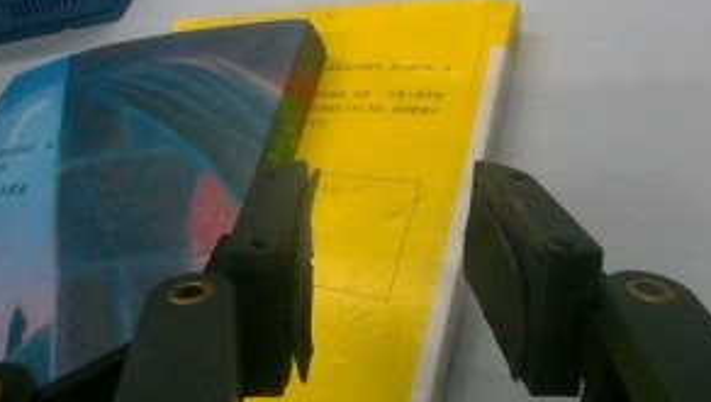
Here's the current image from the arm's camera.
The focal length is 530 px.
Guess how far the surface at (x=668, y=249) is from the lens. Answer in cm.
About 12.9 cm.
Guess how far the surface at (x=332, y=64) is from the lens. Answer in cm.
About 17.7 cm.
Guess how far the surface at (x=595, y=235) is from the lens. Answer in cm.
About 13.6 cm.
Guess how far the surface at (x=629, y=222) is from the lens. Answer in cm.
About 13.5 cm.
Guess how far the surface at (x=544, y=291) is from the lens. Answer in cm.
About 7.2 cm.
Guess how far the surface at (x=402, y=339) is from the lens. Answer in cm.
About 12.6 cm.
